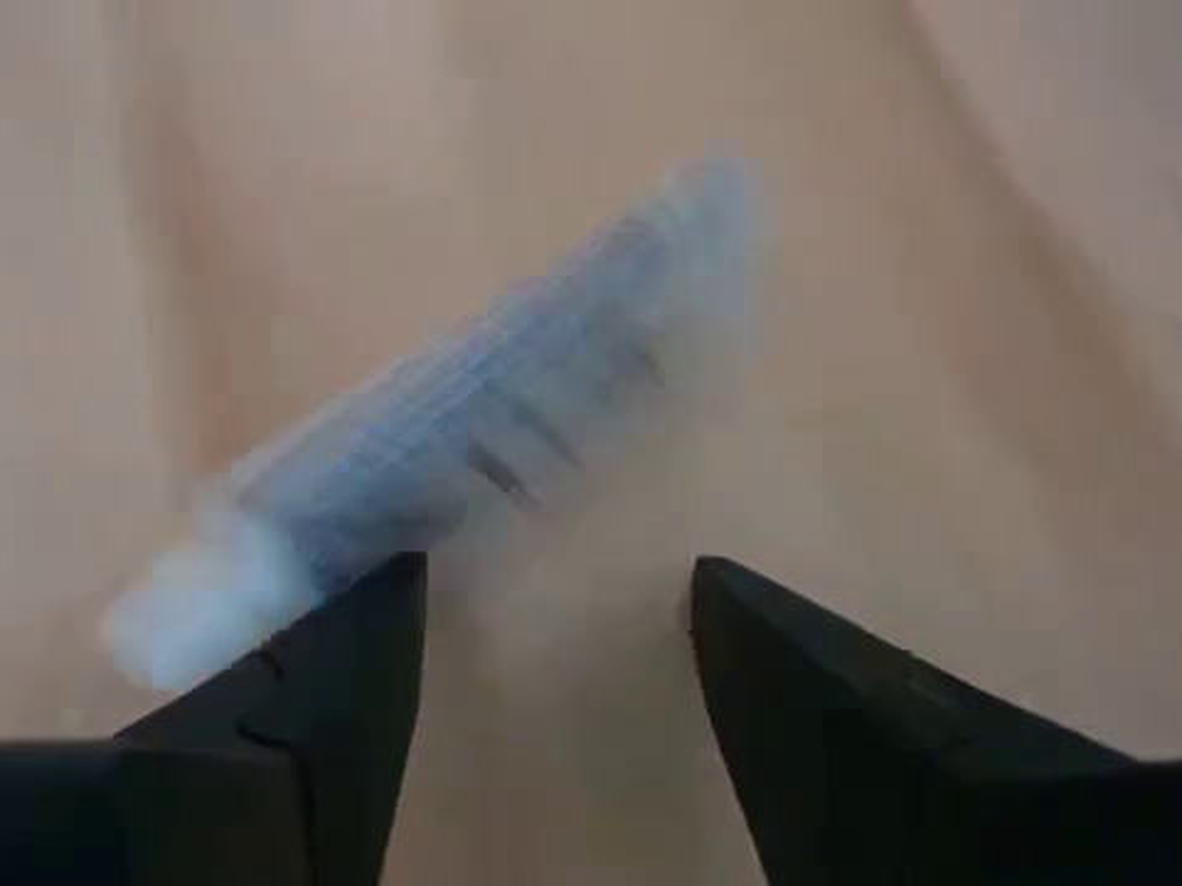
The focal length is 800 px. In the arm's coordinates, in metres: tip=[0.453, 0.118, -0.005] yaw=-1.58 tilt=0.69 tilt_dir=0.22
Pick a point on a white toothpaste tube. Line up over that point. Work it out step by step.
White toothpaste tube: at (459, 431)
Spot straight below the gripper: (578, 585)
Offset right in the image ~ -0.017 m
Offset up in the image ~ 0.024 m
Image right, in the arm's axes = (cos(yaw), sin(yaw)) = (cos(-1.58), sin(-1.58)) = (-0.009, -1.000)
Image up, in the arm's axes = (-sin(yaw), cos(yaw)) = (1.000, -0.009)
Move = offset right * image right + offset up * image up = -0.017 * (-0.009, -1.000) + 0.024 * (1.000, -0.009) = (0.024, 0.017) m
Goal = tip + move = (0.453, 0.118) + (0.024, 0.017) = (0.477, 0.135) m
Distance to move = sqrt(0.024**2 + 0.017**2) = 0.029 m
Lined up to begin with (within 0.02 m)? 0.029 >= 0.02, so no
